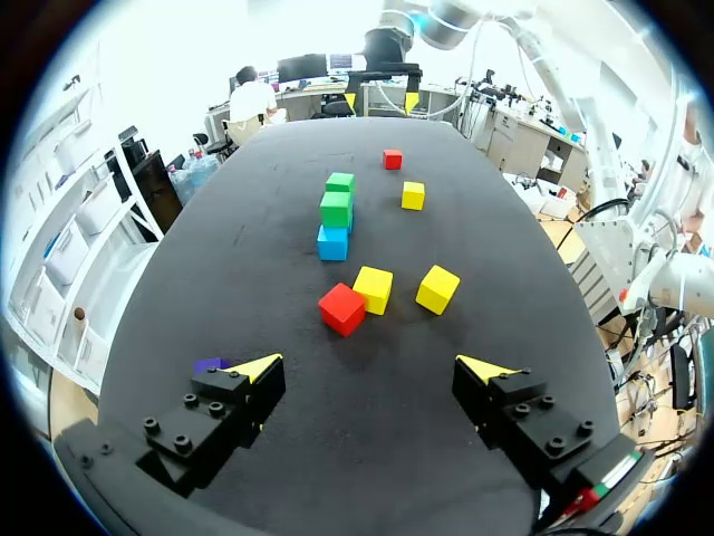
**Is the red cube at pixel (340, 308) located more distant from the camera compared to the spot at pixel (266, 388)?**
Yes

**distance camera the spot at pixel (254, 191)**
37.5 centimetres

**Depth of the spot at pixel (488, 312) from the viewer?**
22.6 centimetres

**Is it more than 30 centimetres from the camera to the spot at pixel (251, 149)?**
Yes

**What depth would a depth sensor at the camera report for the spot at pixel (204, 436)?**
3.9 centimetres

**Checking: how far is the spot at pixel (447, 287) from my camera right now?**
21.0 centimetres

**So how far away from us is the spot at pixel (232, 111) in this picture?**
146.3 centimetres

